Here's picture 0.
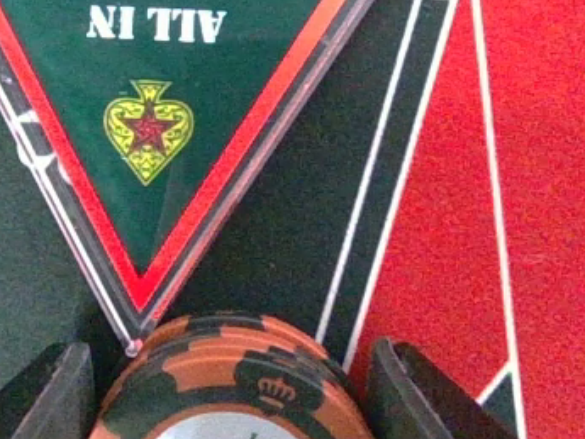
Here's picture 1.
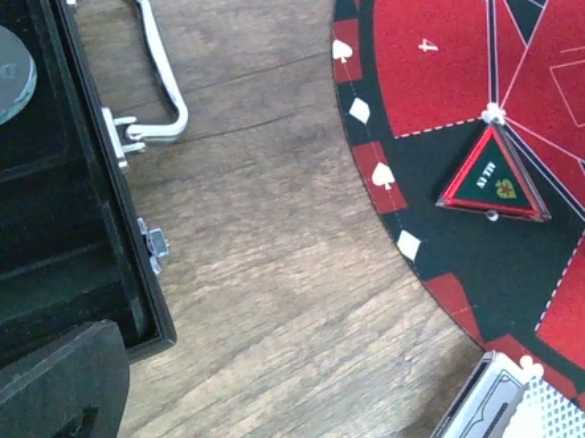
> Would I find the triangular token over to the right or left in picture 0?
left
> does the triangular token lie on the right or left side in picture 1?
right
